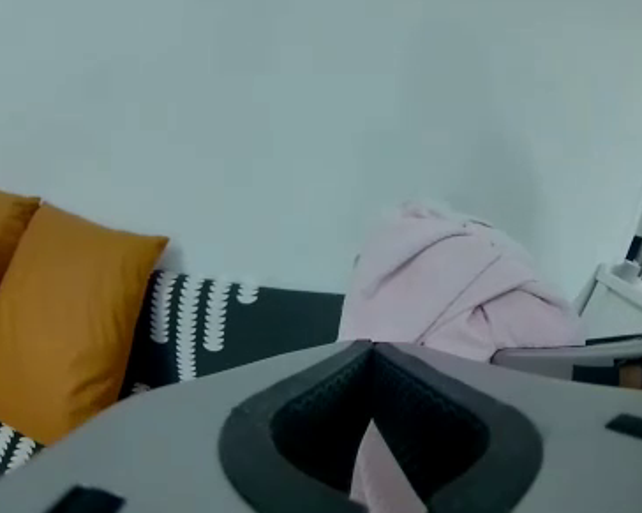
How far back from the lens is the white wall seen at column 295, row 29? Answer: About 445 mm from the camera.
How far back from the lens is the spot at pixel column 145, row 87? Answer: About 479 mm from the camera.
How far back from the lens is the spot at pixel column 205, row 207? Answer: About 602 mm from the camera.
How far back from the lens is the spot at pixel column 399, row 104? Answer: About 520 mm from the camera.
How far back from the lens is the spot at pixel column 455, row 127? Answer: About 544 mm from the camera.
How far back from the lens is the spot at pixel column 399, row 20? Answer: About 434 mm from the camera.
